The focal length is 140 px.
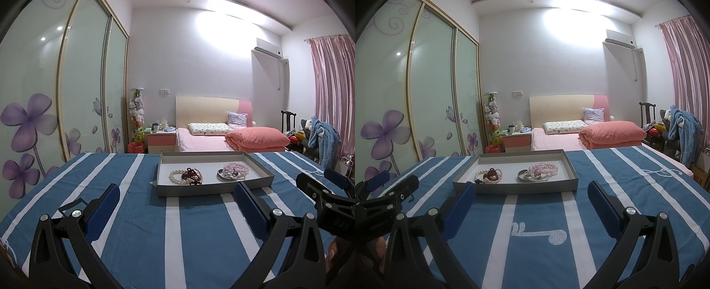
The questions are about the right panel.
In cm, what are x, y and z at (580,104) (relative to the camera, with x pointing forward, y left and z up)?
(221.3, -85.2, 71.3)

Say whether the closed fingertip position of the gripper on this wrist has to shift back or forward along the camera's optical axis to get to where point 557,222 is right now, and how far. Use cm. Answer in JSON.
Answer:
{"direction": "forward", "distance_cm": 9.1}

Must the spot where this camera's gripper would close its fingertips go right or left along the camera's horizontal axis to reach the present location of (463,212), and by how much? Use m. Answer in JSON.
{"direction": "left", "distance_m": 0.049}

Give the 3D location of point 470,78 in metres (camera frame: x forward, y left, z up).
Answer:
(1.853, 0.983, 1.075)

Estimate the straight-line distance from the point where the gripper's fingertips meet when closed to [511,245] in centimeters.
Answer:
14.0

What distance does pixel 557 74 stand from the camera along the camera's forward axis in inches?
84.53

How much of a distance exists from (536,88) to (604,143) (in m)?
1.559

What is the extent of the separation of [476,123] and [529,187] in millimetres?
2070

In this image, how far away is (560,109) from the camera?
2.250 metres

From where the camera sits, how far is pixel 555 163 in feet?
1.495

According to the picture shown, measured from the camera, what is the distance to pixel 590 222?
20.5 cm

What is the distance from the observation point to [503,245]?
17.8cm

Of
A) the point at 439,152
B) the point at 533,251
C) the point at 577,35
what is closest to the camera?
the point at 533,251

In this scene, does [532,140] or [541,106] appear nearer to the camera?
[532,140]

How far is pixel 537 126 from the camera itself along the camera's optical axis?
7.662 ft

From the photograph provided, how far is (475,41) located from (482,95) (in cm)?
108.5

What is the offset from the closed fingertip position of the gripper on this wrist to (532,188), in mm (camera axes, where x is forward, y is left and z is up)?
(172, 0, -62)

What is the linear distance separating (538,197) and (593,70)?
8.510 ft

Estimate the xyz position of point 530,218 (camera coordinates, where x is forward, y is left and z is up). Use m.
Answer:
(0.236, 0.003, -0.142)

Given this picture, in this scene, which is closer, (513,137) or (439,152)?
(439,152)

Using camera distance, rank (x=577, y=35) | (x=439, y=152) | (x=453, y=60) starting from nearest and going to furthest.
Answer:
(x=439, y=152)
(x=453, y=60)
(x=577, y=35)

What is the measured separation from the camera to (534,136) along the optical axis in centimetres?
193.2

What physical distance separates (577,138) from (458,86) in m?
1.723

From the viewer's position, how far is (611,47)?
1.895m

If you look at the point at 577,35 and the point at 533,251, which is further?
the point at 577,35

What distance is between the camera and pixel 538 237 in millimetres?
193

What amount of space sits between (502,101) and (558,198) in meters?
2.281
